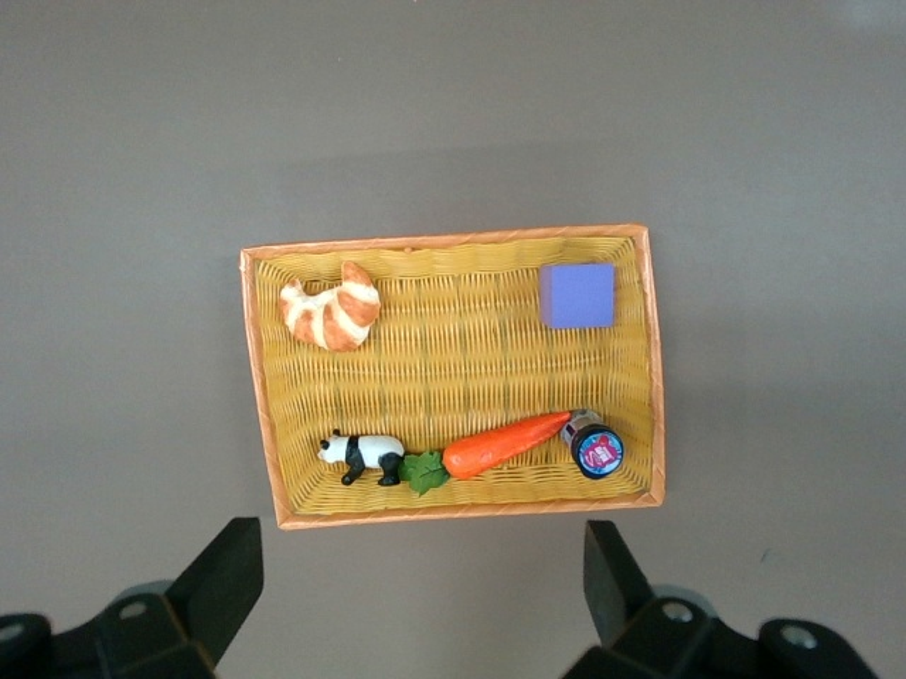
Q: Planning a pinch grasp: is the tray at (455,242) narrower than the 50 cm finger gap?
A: Yes
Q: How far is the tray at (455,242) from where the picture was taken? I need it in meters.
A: 0.528 m
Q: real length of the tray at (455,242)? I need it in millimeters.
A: 399 mm
